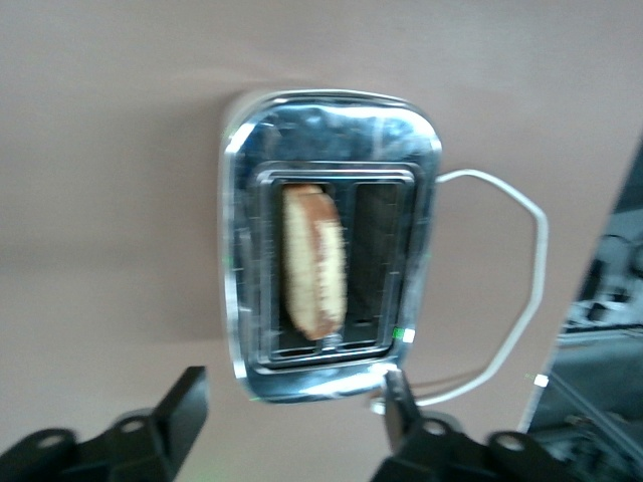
The range from the camera to pixel (x=400, y=445) is 0.115 meters.
From the viewpoint, pixel (x=78, y=200) is farther than pixel (x=479, y=452) by approximately 0.283 meters.
The nearer to the camera, of pixel (x=454, y=398) and pixel (x=565, y=22), is pixel (x=565, y=22).
